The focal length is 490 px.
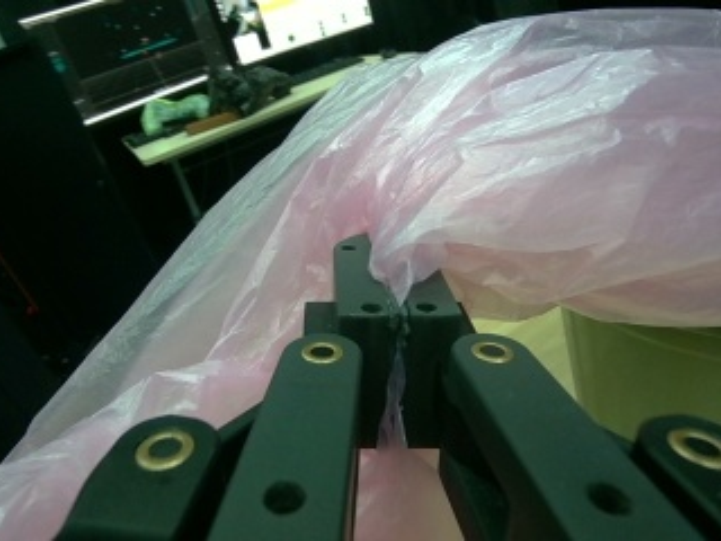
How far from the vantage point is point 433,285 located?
9.6cm

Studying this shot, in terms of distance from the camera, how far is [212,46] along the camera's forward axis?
1.739 meters

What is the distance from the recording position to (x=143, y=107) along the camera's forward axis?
159.7 cm

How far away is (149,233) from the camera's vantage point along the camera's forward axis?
1.634m

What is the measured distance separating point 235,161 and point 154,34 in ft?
1.810

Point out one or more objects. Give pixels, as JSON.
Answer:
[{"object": "pink bag", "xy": [557, 179]}]

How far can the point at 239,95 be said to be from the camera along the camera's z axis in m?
1.438

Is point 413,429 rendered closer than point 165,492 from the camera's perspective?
No

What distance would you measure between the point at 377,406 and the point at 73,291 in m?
1.939

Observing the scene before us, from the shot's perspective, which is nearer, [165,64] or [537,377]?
[537,377]

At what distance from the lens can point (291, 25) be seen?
1.840m

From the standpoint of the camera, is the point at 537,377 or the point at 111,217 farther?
the point at 111,217

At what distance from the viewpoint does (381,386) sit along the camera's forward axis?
8.9 cm

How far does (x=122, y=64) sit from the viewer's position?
1592 millimetres

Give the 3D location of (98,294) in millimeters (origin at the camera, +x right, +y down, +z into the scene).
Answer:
(-944, 85, 1701)

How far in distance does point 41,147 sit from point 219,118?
531 mm

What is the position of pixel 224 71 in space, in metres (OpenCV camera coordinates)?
(-0.419, -0.613, 1.471)

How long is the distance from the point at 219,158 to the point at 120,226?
1.925 ft
